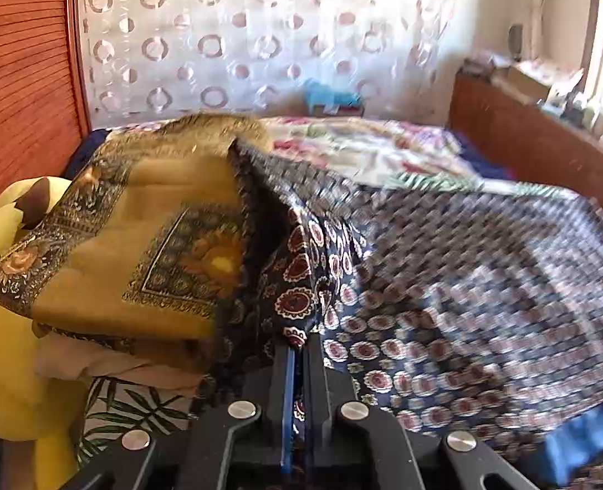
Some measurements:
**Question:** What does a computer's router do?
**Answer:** Directs data between networks

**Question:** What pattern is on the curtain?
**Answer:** It has rings and dots scattered over a pale background.

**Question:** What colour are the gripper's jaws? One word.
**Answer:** Black

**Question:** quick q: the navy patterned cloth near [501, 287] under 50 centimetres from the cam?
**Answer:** Yes

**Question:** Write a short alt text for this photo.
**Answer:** A gripper holds a patterned cloth beside a stack of folded fabrics in a bedroom.

